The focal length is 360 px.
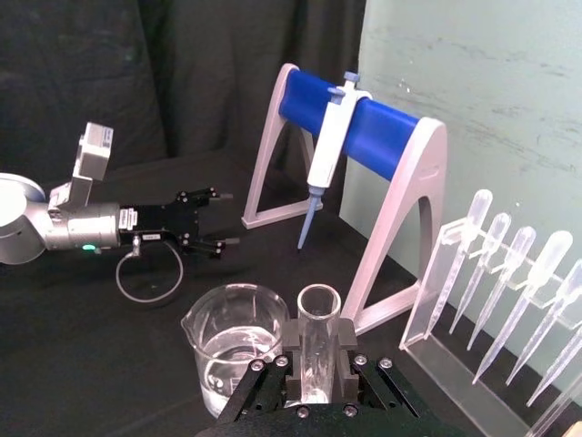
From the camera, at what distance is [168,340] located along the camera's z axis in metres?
0.446

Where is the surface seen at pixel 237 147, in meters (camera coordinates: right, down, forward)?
(-0.138, -0.188, 0.943)

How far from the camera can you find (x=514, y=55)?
2.031ft

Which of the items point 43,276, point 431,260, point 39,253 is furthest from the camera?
point 43,276

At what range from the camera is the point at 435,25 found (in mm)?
726

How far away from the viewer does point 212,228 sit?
645 mm

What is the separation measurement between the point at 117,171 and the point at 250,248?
16.24 inches

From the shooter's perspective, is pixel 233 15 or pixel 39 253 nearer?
pixel 39 253

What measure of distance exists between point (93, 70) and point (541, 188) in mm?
868

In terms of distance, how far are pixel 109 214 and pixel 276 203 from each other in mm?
356

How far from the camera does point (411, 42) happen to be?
0.780 m

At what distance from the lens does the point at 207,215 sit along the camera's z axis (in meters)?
0.681

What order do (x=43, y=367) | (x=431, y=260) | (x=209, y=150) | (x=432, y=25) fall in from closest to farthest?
(x=431, y=260) → (x=43, y=367) → (x=432, y=25) → (x=209, y=150)

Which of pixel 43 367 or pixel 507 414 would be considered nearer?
pixel 507 414

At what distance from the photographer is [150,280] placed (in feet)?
1.724

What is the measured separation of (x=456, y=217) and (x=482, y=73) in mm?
298

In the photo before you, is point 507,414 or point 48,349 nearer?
point 507,414

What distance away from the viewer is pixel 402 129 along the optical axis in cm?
37.2

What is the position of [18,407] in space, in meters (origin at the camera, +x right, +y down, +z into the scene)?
(-0.283, 0.196, 0.371)

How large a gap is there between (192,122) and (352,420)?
33.80 inches

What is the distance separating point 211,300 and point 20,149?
628mm

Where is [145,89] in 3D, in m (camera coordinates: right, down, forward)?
(-0.308, -0.277, 0.760)

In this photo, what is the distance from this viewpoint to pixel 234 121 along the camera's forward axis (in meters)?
0.909
